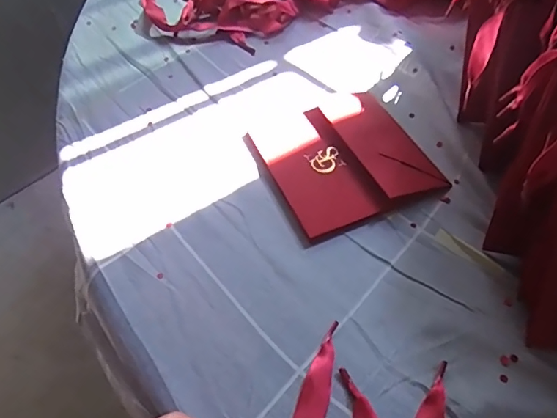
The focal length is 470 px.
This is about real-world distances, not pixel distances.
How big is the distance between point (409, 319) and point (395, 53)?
0.31m

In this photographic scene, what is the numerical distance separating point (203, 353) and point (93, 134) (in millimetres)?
253

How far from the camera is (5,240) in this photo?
143.2cm

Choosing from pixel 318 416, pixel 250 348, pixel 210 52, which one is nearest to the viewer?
pixel 318 416

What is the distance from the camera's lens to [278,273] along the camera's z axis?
36.6 centimetres

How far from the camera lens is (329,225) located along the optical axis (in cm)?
38.1

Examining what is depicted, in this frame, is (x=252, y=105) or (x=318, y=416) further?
(x=252, y=105)

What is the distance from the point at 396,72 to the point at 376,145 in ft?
0.44

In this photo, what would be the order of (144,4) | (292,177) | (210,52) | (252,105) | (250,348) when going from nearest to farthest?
(250,348)
(292,177)
(252,105)
(210,52)
(144,4)

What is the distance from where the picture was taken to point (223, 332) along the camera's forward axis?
332 mm

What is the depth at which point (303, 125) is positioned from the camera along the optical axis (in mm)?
449

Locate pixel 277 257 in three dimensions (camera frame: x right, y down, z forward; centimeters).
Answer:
(-0.1, 3.9, 37.4)

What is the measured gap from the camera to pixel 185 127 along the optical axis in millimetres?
457

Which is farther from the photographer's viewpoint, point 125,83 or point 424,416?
point 125,83

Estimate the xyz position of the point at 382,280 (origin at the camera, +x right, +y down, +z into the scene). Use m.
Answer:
(0.079, 0.054, 0.355)

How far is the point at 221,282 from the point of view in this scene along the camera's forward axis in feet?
1.18

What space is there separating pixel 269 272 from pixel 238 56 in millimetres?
278

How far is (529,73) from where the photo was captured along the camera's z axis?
33.8cm

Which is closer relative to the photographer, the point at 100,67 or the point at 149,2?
the point at 100,67

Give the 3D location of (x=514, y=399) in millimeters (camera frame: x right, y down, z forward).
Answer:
(153, 123, 301)

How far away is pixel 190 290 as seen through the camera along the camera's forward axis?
35.2cm

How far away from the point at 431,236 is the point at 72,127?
356mm

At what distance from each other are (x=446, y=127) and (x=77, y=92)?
0.38m
